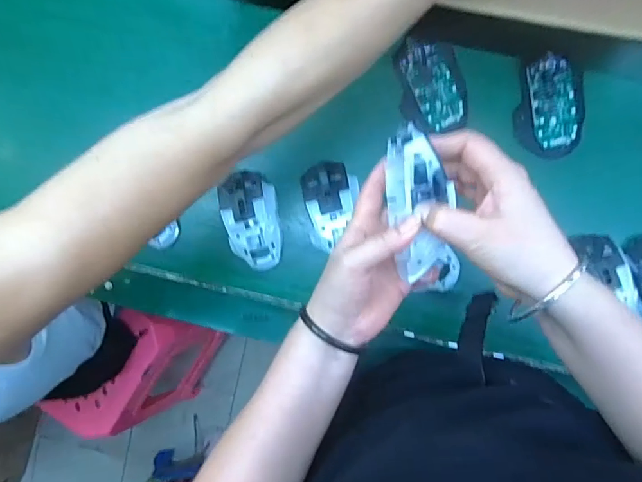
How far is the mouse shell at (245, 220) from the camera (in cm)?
52.7
